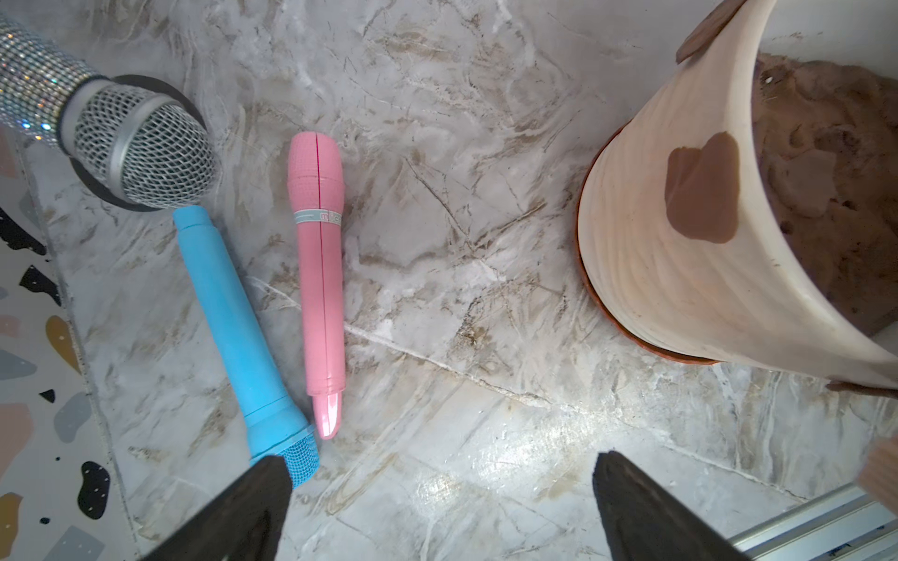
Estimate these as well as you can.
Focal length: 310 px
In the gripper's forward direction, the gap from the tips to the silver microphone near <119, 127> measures 86 mm.
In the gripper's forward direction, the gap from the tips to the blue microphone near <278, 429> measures 110 mm.
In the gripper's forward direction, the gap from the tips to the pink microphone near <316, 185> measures 198 mm.
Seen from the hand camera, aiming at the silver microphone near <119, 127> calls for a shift up.
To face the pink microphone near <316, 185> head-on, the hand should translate 101 mm to the left and 46 mm up.
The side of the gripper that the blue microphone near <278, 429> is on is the left.
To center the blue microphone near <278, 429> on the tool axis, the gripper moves 127 mm to the left and 111 mm down.
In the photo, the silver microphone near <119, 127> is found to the left of the gripper.
